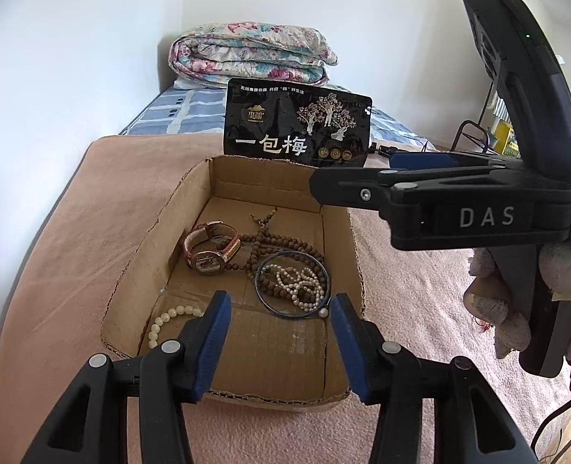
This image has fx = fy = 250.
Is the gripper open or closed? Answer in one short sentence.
The gripper is open.

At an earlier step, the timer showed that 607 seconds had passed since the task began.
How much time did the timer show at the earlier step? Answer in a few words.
607 seconds

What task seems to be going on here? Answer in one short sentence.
Someone seems to be using a gripper to pick up or sort jewelry in a cardboard box.

Checking: how far is the folded floral quilt at (248, 55) from my camera right now? Roughly is fine.
89 centimetres

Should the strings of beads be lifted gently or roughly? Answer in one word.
Gently

